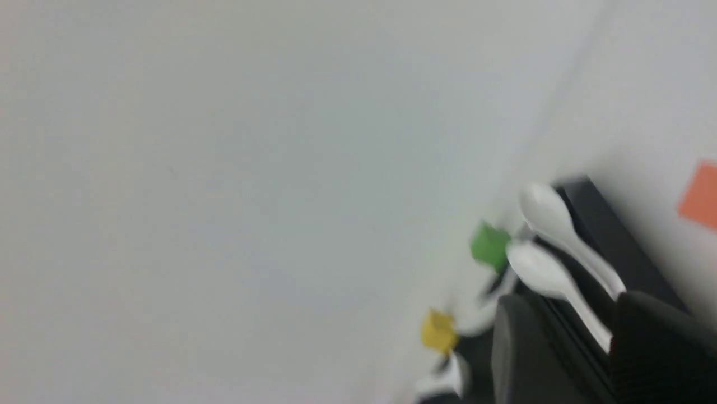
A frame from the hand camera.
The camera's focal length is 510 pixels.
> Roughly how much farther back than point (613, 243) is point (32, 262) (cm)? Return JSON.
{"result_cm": 25.0}
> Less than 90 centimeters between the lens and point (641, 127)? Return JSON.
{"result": true}
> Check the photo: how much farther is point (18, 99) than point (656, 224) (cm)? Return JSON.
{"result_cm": 17.8}
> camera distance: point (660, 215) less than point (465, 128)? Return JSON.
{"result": true}
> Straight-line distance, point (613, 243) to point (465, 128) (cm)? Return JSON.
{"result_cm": 27.9}
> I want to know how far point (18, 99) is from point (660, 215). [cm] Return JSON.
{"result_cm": 61.7}
